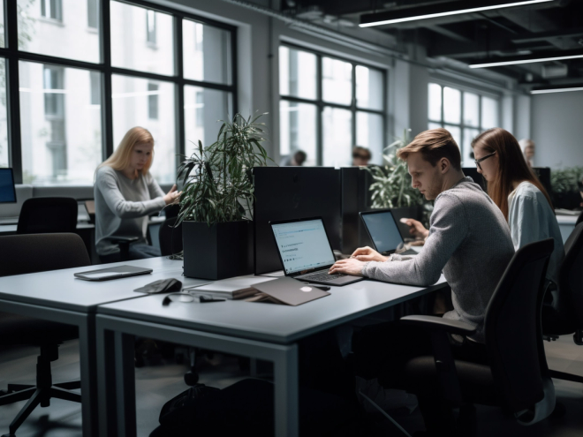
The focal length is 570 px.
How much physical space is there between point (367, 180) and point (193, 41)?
3.93 m

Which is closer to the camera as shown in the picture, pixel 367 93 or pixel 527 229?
pixel 527 229

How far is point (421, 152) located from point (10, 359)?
2688mm

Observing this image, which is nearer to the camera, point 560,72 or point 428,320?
point 428,320

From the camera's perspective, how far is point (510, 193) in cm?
263

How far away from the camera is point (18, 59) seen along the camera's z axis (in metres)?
4.72

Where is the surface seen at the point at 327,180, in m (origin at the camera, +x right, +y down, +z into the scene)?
(0.17, -0.18, 2.71)

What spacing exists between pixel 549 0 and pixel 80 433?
15.3 ft

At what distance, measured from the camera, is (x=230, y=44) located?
6.64 m

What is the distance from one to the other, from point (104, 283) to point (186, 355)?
137 centimetres

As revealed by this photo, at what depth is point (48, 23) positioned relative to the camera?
5014mm

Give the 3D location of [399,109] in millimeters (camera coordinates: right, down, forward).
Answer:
(1769, -1776, 9241)

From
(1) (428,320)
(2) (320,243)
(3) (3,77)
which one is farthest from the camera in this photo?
(3) (3,77)

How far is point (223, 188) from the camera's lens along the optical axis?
227cm

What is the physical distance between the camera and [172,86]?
6166 millimetres

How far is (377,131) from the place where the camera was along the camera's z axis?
9312 millimetres

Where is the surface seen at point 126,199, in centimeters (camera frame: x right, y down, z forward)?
(-101, -11, 352)

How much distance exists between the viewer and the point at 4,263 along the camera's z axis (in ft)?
8.04

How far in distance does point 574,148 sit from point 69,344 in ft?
39.7

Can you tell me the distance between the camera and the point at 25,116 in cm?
491

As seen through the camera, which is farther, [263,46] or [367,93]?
[367,93]

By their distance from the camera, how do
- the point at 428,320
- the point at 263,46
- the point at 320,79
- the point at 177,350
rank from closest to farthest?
1. the point at 428,320
2. the point at 177,350
3. the point at 263,46
4. the point at 320,79

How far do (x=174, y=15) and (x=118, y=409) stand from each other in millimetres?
5162
